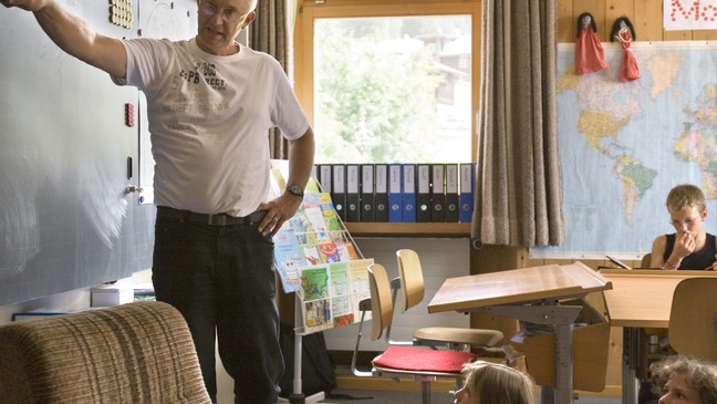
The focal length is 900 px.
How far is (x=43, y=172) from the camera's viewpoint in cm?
268

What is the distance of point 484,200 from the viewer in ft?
16.0

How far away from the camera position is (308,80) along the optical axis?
17.6 feet

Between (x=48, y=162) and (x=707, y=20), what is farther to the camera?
(x=707, y=20)

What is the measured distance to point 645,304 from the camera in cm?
300

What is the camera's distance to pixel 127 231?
332 cm

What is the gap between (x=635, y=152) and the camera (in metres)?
4.99

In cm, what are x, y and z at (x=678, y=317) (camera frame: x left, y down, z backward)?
(-100, 36, -281)

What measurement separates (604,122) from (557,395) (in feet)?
8.88

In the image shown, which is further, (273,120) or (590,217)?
(590,217)

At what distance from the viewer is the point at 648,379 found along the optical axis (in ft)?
10.6

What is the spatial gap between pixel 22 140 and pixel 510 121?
297 cm

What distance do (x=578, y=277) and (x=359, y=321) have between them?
84.8 inches

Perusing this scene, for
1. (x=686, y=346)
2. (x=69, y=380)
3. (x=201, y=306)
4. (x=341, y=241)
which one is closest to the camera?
(x=69, y=380)

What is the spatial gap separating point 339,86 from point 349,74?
3.7 inches

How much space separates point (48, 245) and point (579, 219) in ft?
10.4

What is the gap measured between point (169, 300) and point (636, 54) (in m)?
3.46

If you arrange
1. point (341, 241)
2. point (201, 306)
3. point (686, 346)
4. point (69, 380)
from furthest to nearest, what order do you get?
point (341, 241), point (686, 346), point (201, 306), point (69, 380)

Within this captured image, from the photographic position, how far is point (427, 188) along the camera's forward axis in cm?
506

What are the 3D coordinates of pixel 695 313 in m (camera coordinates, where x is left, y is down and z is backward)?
(-1.05, 0.35, -2.82)

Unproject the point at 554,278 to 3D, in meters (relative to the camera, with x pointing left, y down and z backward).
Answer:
(-0.63, 0.24, -2.89)

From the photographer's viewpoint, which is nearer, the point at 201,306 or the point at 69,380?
the point at 69,380

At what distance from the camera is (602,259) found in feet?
16.4
